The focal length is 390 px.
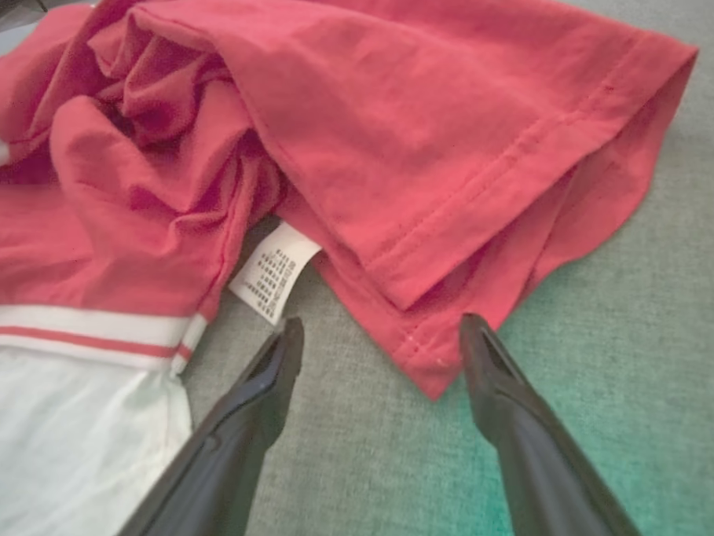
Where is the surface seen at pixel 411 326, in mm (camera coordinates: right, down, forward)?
(16, 17, 110)

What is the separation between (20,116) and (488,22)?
0.20 meters

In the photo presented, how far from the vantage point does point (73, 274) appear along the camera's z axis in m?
0.15

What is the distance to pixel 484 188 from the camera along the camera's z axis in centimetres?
11.5

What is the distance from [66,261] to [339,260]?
0.11 metres

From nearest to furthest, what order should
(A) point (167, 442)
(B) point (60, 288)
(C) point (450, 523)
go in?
(C) point (450, 523)
(A) point (167, 442)
(B) point (60, 288)

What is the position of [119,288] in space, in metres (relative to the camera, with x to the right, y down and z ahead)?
(-0.078, 0.007, 0.130)

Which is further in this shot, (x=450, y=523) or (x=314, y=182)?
(x=314, y=182)

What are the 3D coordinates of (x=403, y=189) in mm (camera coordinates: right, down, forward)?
(14, -24, 120)

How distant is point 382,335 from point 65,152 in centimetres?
12.5

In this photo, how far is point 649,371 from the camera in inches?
4.03

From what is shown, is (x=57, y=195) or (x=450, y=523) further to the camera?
(x=57, y=195)

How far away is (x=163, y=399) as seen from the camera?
0.12 metres

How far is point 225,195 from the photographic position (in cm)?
13.4

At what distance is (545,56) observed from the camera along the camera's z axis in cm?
14.0

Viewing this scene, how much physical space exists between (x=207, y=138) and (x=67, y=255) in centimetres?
7.6

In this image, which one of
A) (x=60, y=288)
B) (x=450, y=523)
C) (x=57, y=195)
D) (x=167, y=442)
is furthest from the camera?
(x=57, y=195)

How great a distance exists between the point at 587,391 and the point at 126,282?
0.476 ft

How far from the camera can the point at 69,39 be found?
0.573ft

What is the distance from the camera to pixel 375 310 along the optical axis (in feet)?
0.39

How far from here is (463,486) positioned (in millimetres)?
98

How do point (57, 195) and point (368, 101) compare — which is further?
point (57, 195)

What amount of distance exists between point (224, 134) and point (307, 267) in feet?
0.16
